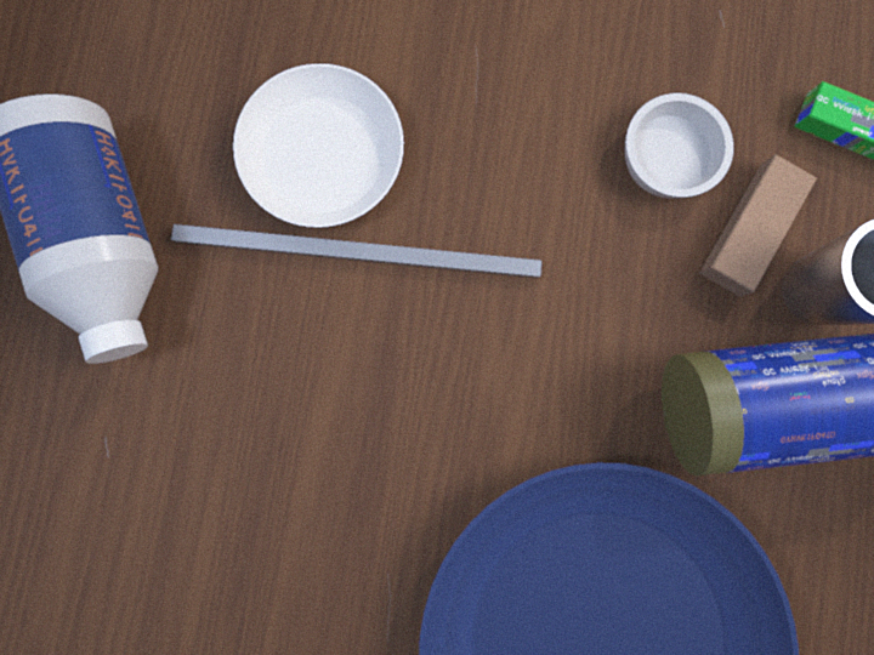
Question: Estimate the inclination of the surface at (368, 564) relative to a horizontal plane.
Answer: 0 degrees

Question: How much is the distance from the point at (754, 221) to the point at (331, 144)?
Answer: 24.8 cm

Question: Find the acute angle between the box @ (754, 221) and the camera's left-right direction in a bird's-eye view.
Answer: 59 degrees

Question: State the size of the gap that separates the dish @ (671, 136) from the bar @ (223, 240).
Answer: 7.3 cm

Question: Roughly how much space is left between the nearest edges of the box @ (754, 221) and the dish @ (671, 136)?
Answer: 1.9 cm

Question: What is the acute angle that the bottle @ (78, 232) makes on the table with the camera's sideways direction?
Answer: 70 degrees

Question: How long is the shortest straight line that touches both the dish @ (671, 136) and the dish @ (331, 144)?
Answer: 12.8 cm

